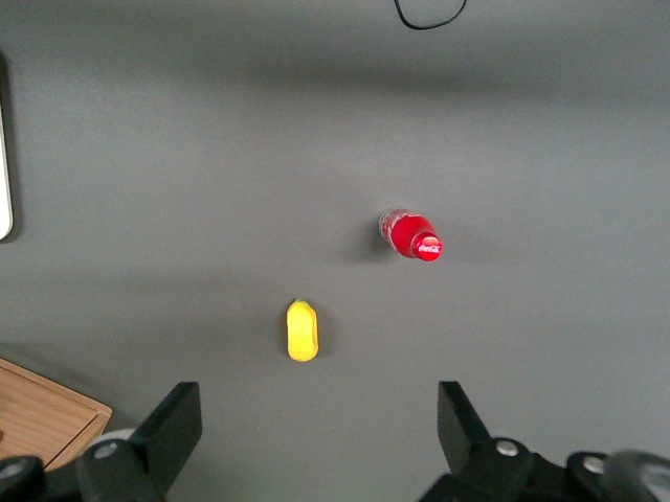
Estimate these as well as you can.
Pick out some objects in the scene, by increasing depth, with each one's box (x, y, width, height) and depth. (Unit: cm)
1. red plastic bottle: [379, 208, 64, 53], 46.7 cm
2. yellow object: [287, 300, 31, 62], 57.2 cm

